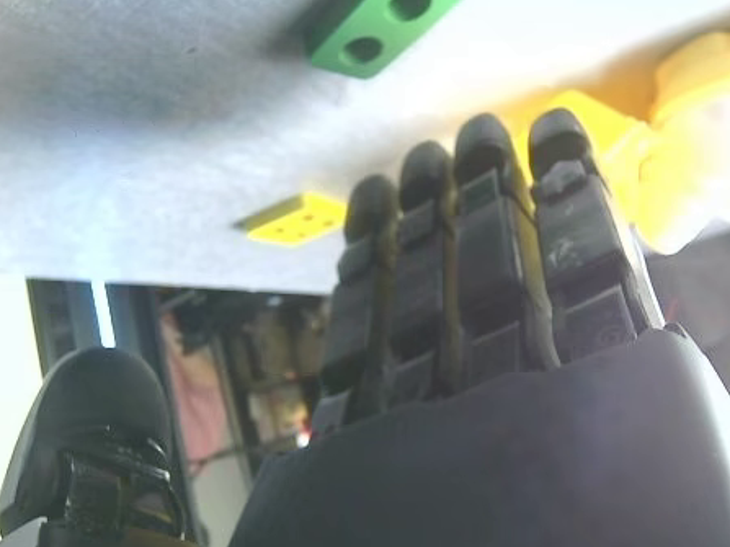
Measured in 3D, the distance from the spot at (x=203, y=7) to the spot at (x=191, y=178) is 8.7 centimetres.
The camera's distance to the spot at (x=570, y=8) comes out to 17.0 centimetres.
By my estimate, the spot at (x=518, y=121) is 23.2 centimetres from the camera.
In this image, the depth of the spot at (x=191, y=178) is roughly 21.1 centimetres.
